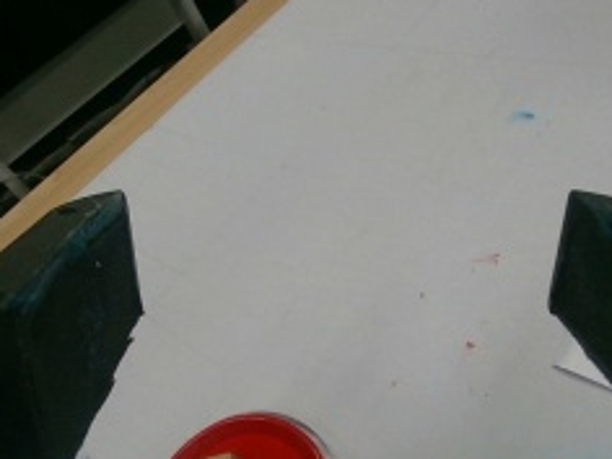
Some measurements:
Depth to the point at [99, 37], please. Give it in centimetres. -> 168.1 centimetres
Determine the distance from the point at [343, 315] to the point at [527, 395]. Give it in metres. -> 0.086 metres
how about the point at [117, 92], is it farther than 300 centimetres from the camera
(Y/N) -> N
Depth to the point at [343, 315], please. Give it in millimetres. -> 253 millimetres
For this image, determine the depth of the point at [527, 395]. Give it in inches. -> 7.8 inches
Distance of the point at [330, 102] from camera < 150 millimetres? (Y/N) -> N
